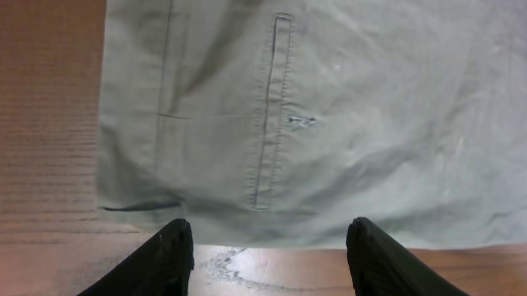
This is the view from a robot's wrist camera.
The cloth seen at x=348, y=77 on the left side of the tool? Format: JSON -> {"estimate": false}
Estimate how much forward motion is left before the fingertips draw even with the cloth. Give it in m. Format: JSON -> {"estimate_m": 0.165}
